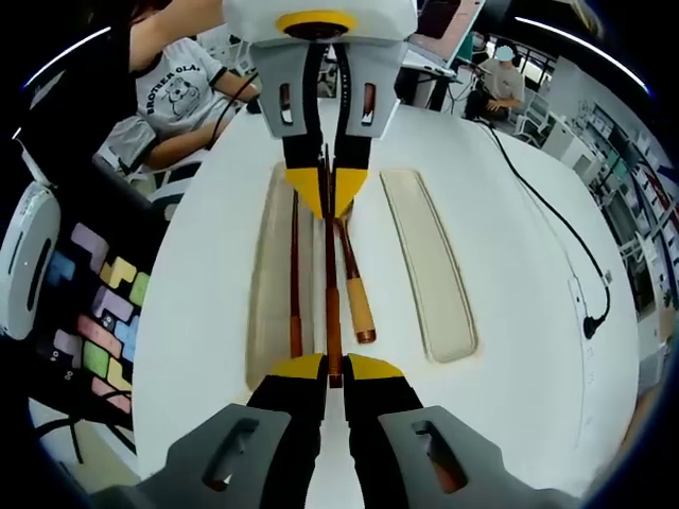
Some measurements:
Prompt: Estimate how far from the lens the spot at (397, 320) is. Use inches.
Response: 7.1

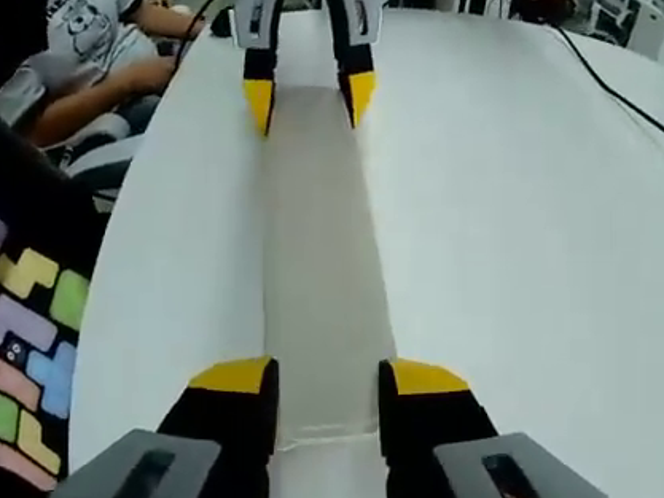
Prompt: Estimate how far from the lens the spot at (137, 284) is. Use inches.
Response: 7.5

